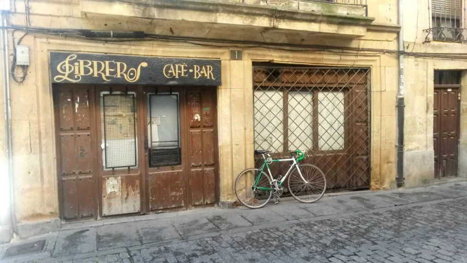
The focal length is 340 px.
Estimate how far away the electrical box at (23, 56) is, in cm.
502.7
